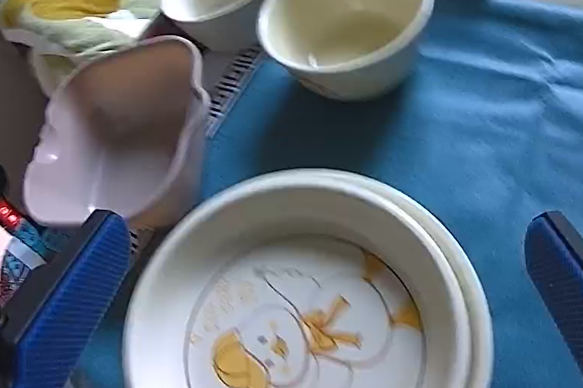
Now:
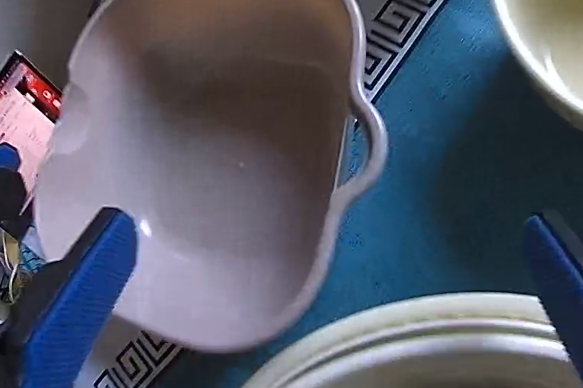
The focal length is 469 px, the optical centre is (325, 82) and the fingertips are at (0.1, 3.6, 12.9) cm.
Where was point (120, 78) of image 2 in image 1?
[77, 127]
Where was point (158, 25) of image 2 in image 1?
[97, 90]
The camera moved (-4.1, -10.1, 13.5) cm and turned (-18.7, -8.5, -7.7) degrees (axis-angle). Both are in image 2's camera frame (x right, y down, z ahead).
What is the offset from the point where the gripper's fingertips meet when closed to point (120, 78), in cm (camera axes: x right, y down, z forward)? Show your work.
Match in image 1: (77, 127)
Lens distortion: noticeable, but triangulation still works here
Corrected for the turn = (77, 127) rotated by (18.7, 8.5, 7.7) degrees = (161, -54)
Disparity in y = -54 − 78 = -132 px
Pixels from centre = -54 − 82 = -136 px
Depth = (focal length × move down − pixels from centre × move ahead) / disparity = (469 × (-10.1) − (-136) × 13.5) / (-132) = (-4736.9 − (-1836)) / (-132) = -2900.9 / (-132) = 22.0 cm
Right of the camera ≈ -10.3 cm
Down from the camera ≈ -0.2 cm
Offset = (right, down, depth) − fingertips = (-10.3, -0.2, 22.0) − (0.1, 3.6, 12.9) = (-10.4, -3.8, 9.1) cm
If I closed now, would that point be between the fingertips? no
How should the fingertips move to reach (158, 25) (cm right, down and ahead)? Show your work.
Match in image 1: (97, 90)
Lens distortion: noticeable, but triangulation still works here
Corrected for the turn = (97, 90) rotated by (18.7, 8.5, 7.7) degrees = (179, -90)
Disparity in y = -90 − 25 = -115 px
Pixels from centre = -90 − 82 = -172 px
Depth = (focal length × move down − pixels from centre × move ahead) / disparity = (469 × (-10.1) − (-172) × 13.5) / (-115) = (-4736.9 − (-2322)) / (-115) = -2414.9 / (-115) = 21.0 cm
Right of the camera ≈ -7.9 cm
Down from the camera ≈ -2.7 cm
Offset = (right, down, depth) − fingertips = (-7.9, -2.7, 21.0) − (0.1, 3.6, 12.9) = (-8.0, -6.3, 8.1) cm
If I closed now, would that point be between the fingertips? no
